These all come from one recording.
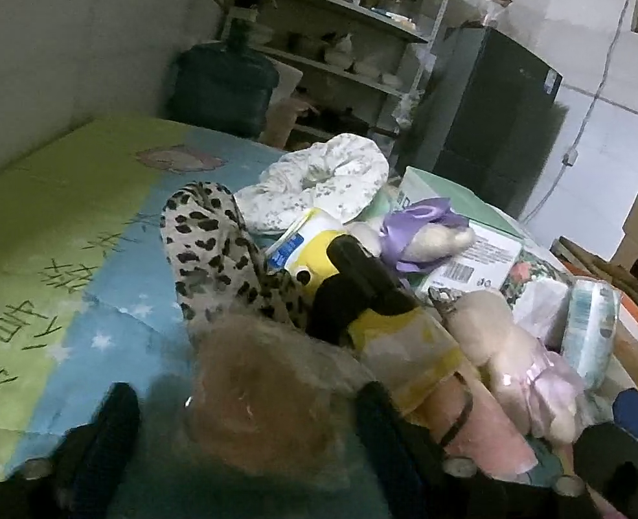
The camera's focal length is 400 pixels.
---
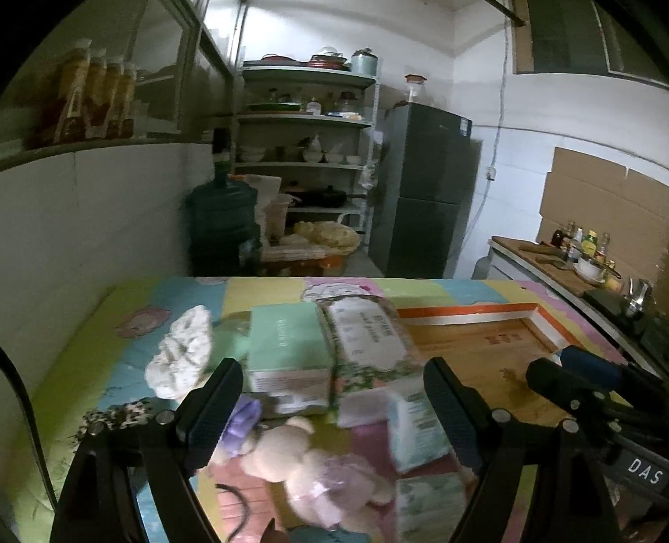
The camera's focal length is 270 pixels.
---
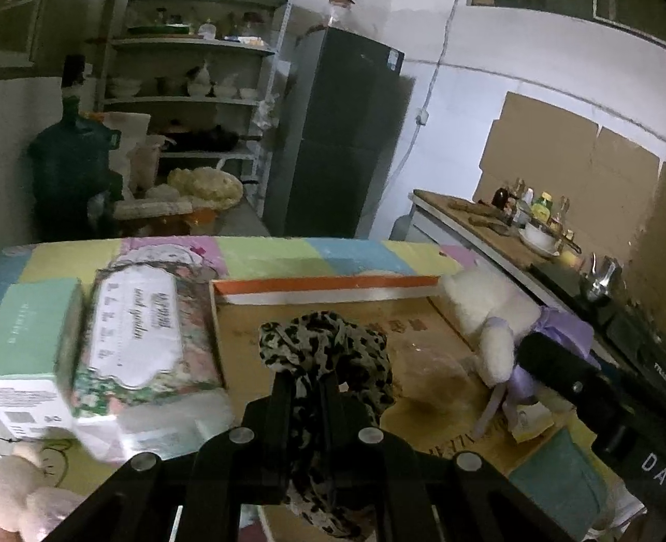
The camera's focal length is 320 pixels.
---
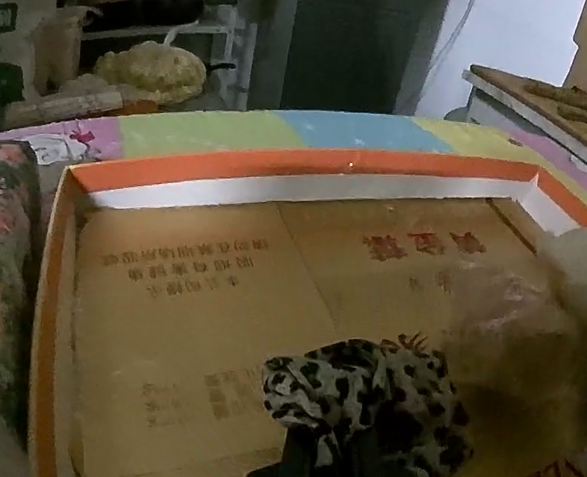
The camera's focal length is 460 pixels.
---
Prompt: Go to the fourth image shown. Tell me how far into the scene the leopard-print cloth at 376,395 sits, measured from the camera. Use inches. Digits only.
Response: 4.5

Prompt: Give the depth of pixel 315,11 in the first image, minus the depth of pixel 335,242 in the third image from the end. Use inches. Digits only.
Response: 22.8

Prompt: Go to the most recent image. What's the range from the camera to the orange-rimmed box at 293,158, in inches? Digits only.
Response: 9.2

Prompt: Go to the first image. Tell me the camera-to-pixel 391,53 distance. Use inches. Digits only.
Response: 80.4

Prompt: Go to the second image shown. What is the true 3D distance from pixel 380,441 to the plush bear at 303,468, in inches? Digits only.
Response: 3.4

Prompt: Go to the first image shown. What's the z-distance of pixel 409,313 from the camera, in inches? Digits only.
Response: 6.0

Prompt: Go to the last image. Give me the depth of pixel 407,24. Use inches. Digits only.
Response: 73.2

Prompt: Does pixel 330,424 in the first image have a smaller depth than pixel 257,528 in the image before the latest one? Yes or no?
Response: yes

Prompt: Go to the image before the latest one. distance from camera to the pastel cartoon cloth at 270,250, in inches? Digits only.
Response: 15.7

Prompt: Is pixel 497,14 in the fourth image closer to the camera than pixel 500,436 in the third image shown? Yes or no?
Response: no

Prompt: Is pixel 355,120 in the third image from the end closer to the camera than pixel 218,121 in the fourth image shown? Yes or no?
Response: no

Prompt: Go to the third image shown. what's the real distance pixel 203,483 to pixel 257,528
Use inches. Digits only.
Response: 4.5

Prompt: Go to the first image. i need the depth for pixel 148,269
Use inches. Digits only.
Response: 7.3

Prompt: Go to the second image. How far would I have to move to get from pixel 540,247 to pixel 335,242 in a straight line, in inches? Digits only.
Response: 42.1

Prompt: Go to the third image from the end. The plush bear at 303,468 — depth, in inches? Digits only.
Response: 5.4

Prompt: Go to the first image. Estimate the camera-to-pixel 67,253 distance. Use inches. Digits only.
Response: 6.7

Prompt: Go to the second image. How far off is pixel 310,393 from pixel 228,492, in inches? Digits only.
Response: 4.3

